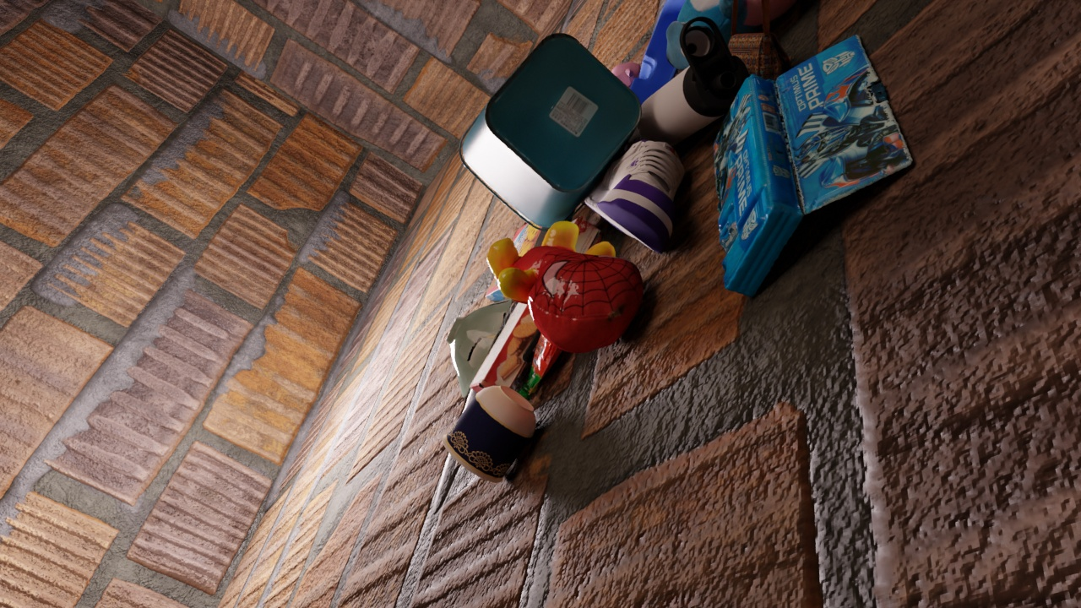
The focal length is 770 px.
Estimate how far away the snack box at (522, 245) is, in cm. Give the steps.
Edge pixels: (533, 226), (490, 302)
Real size across the view: about 14.3 cm
Size in the image = sqrt((533 - 490)^2 + (302 - 226)^2) = 87 px
Depth = focal length * real size / size in the image = 770 * 14.3 / 87 = 126.6 cm
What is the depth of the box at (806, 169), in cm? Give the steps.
Edge pixels: (857, 36), (727, 288)
Real size across the view: about 24.8 cm
Size in the image = sqrt((857 - 727)^2 + (288 - 36)^2) = 284 px
Depth = focal length * real size / size in the image = 770 * 24.8 / 284 = 67.2 cm
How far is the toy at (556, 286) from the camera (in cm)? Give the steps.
Edge pixels: (501, 238), (609, 345)
Real size across the view: about 16.8 cm
Size in the image = sqrt((609 - 501)^2 + (345 - 238)^2) = 152 px
Depth = focal length * real size / size in the image = 770 * 16.8 / 152 = 85.1 cm
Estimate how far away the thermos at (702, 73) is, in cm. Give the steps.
Edge pixels: (711, 20), (649, 140)
Real size across the view: about 15.5 cm
Size in the image = sqrt((711 - 649)^2 + (140 - 20)^2) = 135 px
Depth = focal length * real size / size in the image = 770 * 15.5 / 135 = 88.4 cm
